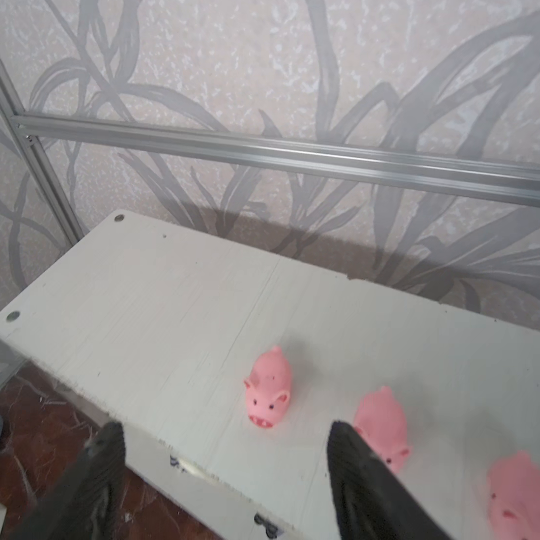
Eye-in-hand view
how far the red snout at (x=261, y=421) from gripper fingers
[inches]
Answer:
Approximately 5.9 inches
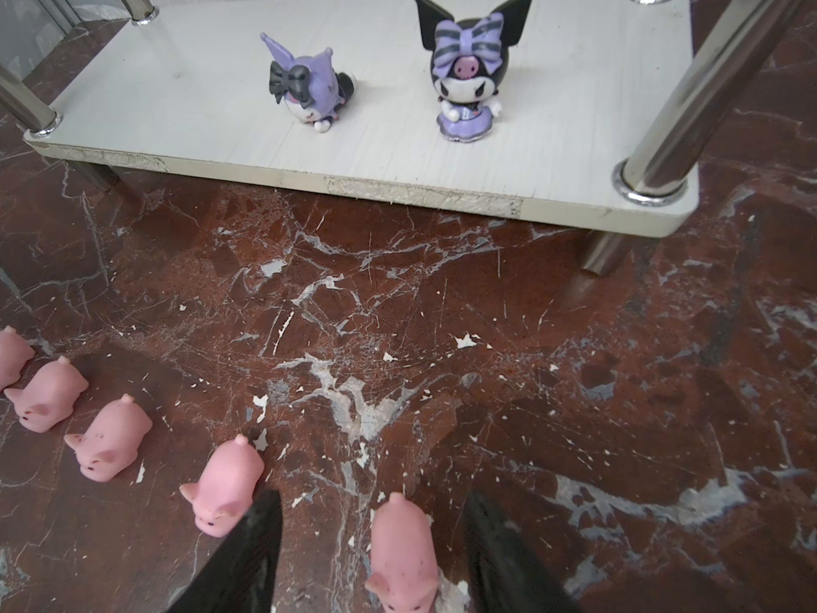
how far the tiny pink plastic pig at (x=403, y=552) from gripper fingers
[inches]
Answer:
Approximately 3.4 inches
